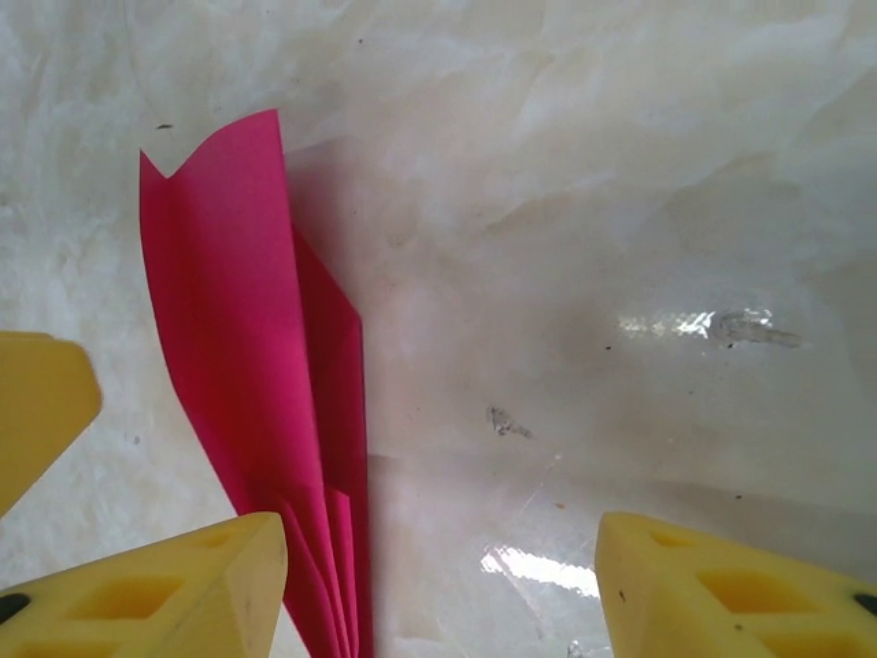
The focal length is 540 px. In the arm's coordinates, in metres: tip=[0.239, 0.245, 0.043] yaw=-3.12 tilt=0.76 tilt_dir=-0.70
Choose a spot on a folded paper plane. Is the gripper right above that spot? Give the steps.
Folded paper plane: at (261, 385)
Where the gripper would land: (527, 495)
Offset right in the picture ≈ -0.065 m
Offset up in the picture ≈ 0.022 m
Picture right, in the arm's axes = (cos(yaw), sin(yaw)) = (cos(-3.12), sin(-3.12)) = (-1.000, -0.022)
Picture up, in the arm's axes = (-sin(yaw), cos(yaw)) = (0.022, -1.000)
Move = offset right × picture right + offset up × picture up = -0.065 × (-1.000, -0.022) + 0.022 × (0.022, -1.000) = (0.065, -0.021) m
Goal = tip + move = (0.239, 0.245) + (0.065, -0.021) = (0.304, 0.224) m
Distance to move = √(0.065² + (-0.021)²) = 0.068 m
Lined up (within 0.02 m)? 0.068 ≥ 0.02, so no
